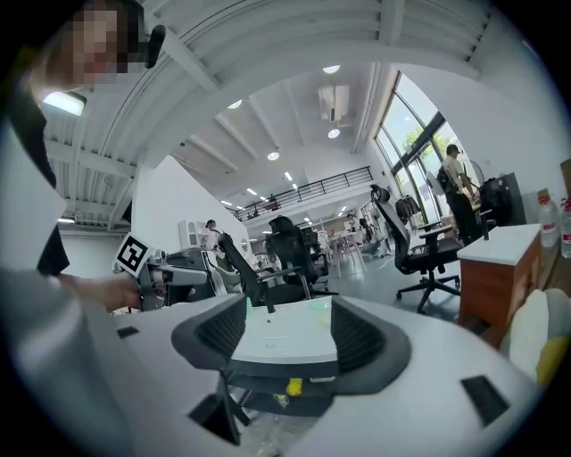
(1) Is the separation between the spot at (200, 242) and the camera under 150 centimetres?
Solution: Nope.
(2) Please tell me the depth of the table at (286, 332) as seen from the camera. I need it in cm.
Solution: 46.1 centimetres.
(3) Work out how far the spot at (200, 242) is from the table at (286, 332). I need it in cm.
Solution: 306.1 centimetres.
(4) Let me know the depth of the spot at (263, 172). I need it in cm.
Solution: 664.0 centimetres.
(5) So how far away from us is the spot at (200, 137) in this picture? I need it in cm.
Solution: 436.8 centimetres.
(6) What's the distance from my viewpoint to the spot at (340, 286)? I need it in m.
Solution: 1.928 metres.
